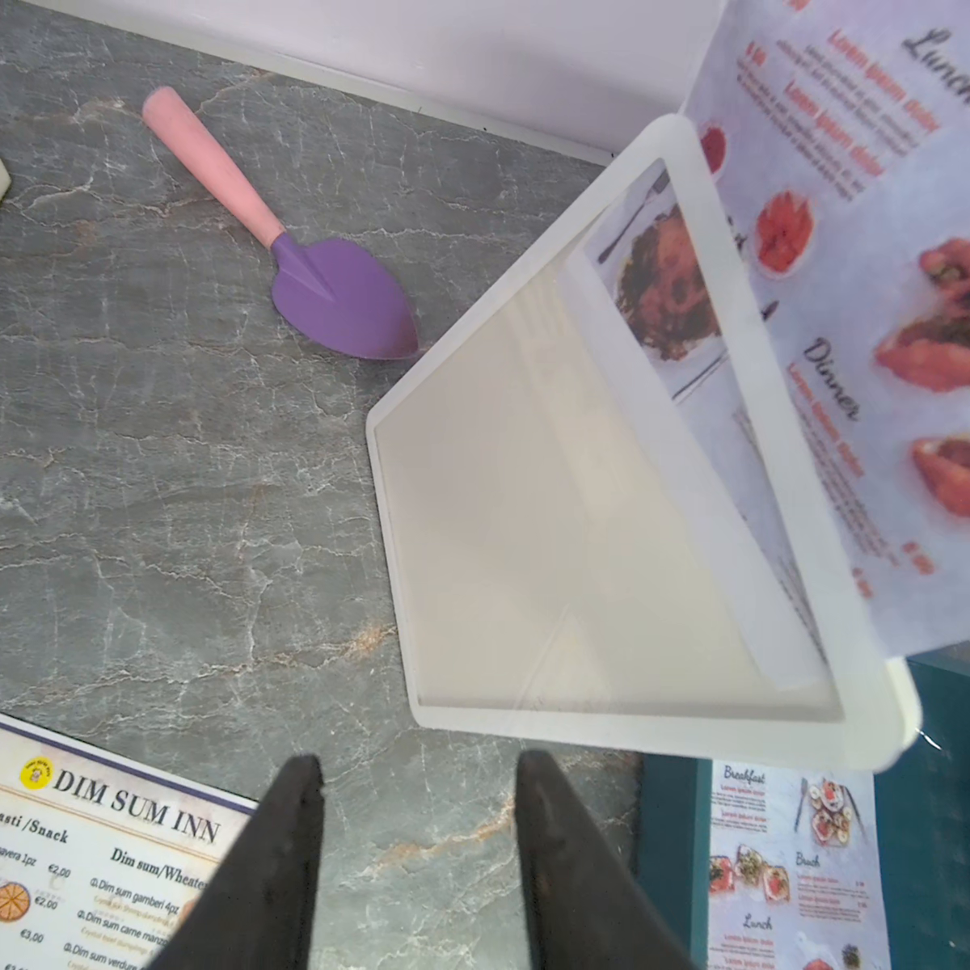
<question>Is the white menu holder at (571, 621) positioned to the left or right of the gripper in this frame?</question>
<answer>right</answer>
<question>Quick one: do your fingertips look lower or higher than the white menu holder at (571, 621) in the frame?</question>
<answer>lower</answer>
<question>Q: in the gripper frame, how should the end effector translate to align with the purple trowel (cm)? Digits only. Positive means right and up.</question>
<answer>(-4.4, 2.7)</answer>
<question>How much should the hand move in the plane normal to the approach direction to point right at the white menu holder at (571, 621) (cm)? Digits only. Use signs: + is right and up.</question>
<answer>(5.9, -4.4)</answer>
